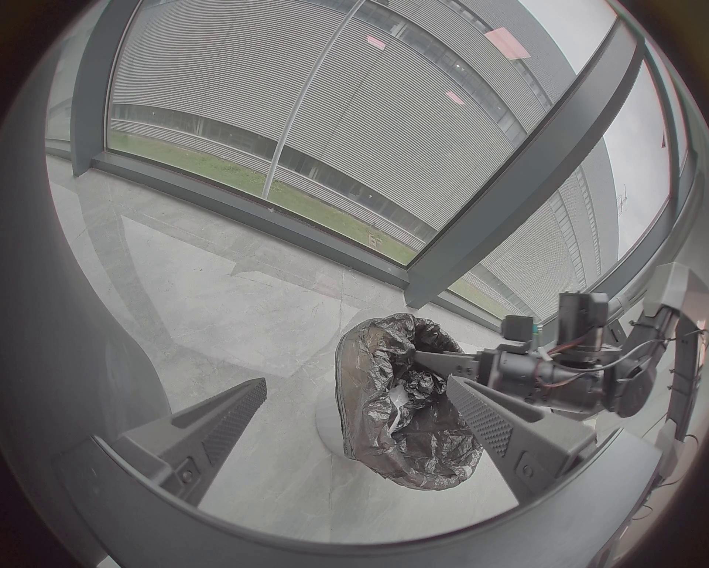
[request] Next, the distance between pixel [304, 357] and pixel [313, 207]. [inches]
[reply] 17.9 inches
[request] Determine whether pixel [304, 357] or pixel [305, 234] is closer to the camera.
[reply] Pixel [304, 357]
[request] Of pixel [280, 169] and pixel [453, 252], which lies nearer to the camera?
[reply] Pixel [280, 169]
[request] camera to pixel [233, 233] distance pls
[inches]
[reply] 19.3 inches
